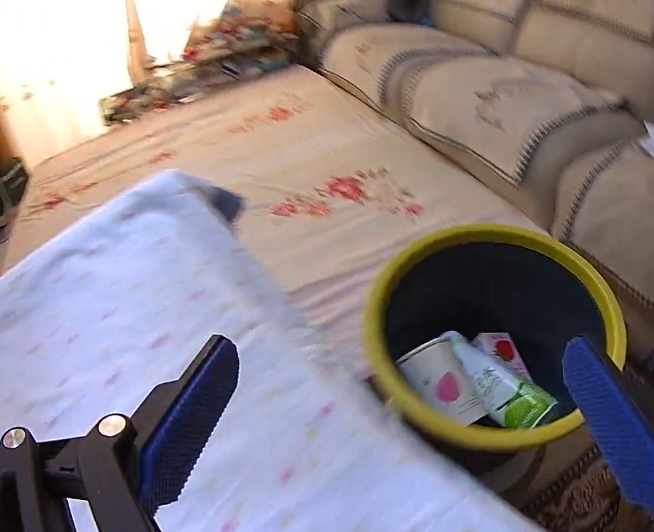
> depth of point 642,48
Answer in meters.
0.89 m
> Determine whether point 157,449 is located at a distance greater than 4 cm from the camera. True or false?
true
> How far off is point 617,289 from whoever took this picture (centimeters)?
79 cm
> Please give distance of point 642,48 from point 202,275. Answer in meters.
1.48 m
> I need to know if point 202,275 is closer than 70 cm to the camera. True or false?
true
